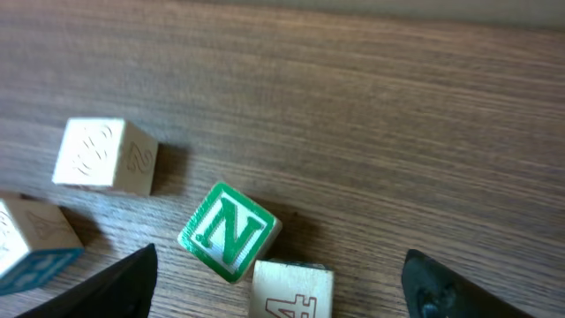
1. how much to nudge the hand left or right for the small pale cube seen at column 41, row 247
0.102 meters to the left
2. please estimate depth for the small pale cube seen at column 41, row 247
~0.122 meters
